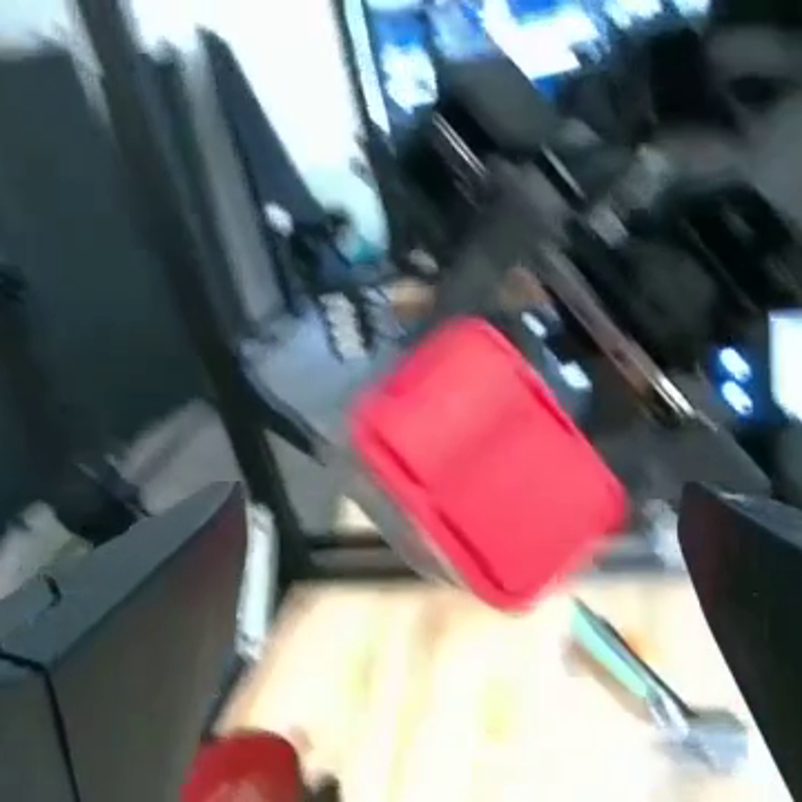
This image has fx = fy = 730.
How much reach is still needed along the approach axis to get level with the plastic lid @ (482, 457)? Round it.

6 centimetres

